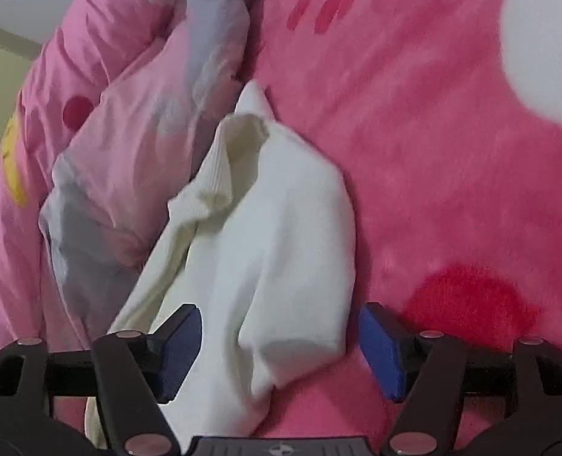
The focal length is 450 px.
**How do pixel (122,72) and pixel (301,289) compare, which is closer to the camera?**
Pixel (301,289)

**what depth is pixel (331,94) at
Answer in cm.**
26.5 cm

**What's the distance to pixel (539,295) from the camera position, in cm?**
10.8 cm

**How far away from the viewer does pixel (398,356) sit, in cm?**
9.5 cm

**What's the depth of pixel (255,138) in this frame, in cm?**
28.0 cm

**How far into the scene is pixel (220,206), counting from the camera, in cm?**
24.9 cm

